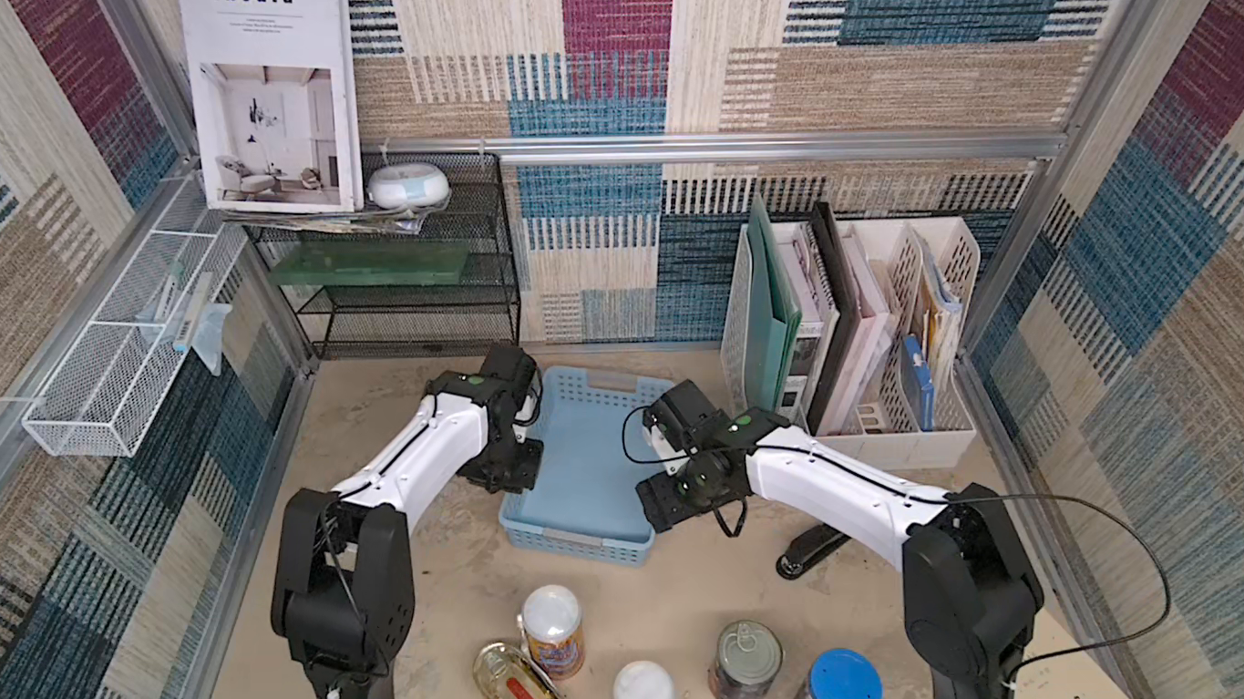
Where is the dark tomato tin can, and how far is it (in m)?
(749, 657), 0.784 m
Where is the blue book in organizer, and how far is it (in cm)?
(912, 347), 97.6 cm
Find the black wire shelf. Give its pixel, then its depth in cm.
(427, 267), 101.9 cm
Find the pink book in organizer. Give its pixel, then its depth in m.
(861, 381), 0.993 m
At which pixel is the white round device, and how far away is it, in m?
(398, 185), 0.871 m
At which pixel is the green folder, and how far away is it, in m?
(773, 319), 0.830 m
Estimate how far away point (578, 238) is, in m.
1.10
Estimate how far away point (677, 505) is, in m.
0.84
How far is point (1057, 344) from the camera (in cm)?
102.6
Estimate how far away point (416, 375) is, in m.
1.19
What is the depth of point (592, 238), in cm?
110.7
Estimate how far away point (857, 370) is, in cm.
97.3
